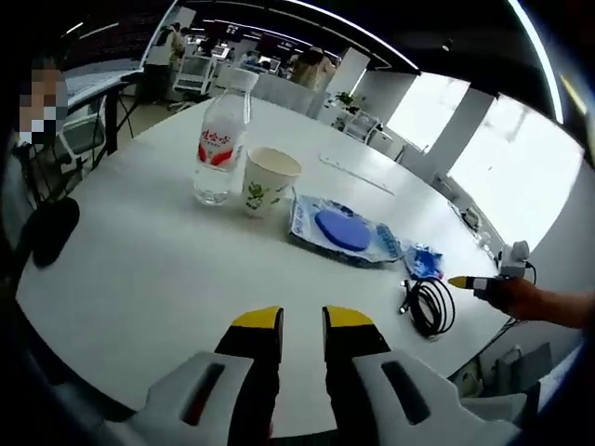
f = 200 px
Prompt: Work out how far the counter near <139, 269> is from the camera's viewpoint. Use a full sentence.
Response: Relative to the camera, the counter near <139, 269> sits at a depth of 142 mm.

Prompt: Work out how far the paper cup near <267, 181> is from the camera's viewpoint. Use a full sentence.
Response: Relative to the camera, the paper cup near <267, 181> sits at a depth of 224 mm.

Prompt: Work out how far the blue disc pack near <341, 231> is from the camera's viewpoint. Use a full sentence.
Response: Relative to the camera, the blue disc pack near <341, 231> sits at a depth of 310 mm.

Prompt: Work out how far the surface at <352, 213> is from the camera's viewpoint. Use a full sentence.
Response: Relative to the camera, the surface at <352, 213> sits at a depth of 364 mm.

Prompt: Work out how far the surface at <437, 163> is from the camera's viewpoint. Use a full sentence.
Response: Relative to the camera, the surface at <437, 163> sits at a depth of 2541 mm.

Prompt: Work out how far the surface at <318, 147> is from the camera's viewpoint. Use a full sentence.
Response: Relative to the camera, the surface at <318, 147> sits at a depth of 622 mm.

